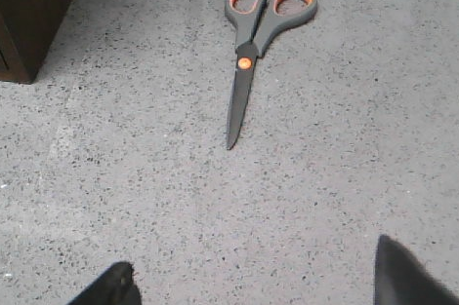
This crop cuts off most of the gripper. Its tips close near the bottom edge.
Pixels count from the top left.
[request] How far away is the scissors from the hand's fingertips (cm)?
[reply] 33.0
